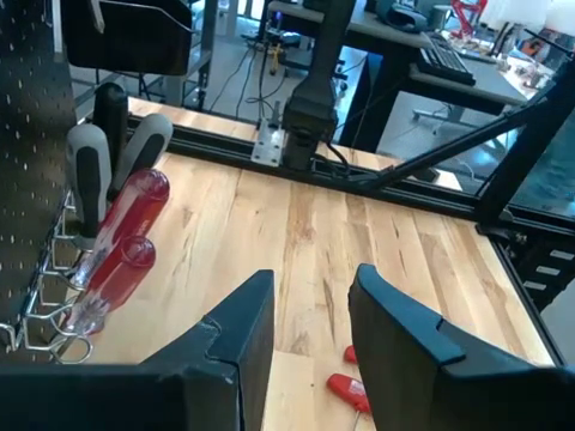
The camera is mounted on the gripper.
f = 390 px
Which of these two is further from the camera: the spot at [519, 119], the spot at [100, 225]? -> The spot at [519, 119] is farther.
Could you estimate how far the table seen at [398, 259] is from the camera? [cm] -> It's roughly 58.9 cm from the lens.
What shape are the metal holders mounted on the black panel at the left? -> Round rings
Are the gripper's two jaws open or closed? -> Open
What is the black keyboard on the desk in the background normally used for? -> Typing on a computer
Is the spot at [247, 246] more in the foreground than the spot at [437, 46]? -> yep
